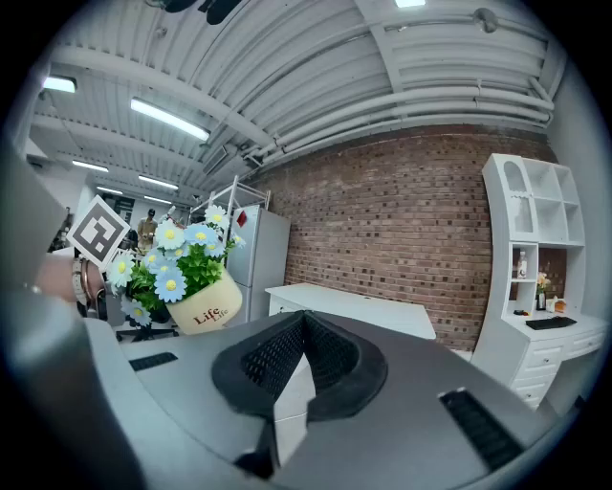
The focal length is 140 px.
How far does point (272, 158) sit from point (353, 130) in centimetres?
122.8

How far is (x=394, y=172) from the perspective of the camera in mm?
1208

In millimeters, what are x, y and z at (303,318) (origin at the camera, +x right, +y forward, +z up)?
(-1, 100, -55)

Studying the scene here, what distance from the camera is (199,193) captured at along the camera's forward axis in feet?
13.218

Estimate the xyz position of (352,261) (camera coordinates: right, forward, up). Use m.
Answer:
(0.463, 1.387, -0.185)

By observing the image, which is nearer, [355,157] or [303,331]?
[303,331]

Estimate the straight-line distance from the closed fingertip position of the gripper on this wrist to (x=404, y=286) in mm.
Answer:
1337

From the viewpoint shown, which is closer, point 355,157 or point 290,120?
point 355,157

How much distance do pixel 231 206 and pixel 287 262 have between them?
101.2 cm

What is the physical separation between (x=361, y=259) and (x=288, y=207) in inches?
47.86

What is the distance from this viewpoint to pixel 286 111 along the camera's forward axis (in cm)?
150.1

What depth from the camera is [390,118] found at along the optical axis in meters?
1.083

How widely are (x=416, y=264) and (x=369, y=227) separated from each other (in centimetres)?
54.1

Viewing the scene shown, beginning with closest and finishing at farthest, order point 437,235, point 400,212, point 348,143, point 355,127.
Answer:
point 437,235 < point 400,212 < point 355,127 < point 348,143

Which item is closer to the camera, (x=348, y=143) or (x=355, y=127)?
(x=355, y=127)

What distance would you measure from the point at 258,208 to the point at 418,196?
1.518 metres

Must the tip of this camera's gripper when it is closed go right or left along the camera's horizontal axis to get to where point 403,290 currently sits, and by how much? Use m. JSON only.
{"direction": "right", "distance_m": 0.850}

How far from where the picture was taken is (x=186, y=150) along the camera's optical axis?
223.4cm

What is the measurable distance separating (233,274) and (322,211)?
4.101 feet

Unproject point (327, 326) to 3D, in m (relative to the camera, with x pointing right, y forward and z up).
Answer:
(0.014, 0.082, -0.052)

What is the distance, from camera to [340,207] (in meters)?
1.520

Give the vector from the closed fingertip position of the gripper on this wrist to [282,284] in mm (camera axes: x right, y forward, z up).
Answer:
(-284, 1677, -476)

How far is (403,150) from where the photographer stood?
115.8cm

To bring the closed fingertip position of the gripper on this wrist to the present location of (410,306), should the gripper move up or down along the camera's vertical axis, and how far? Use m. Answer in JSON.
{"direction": "down", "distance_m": 0.457}

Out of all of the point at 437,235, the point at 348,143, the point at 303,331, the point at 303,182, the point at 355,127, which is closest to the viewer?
the point at 303,331

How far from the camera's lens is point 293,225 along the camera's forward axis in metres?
1.894

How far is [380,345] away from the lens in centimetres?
6.0
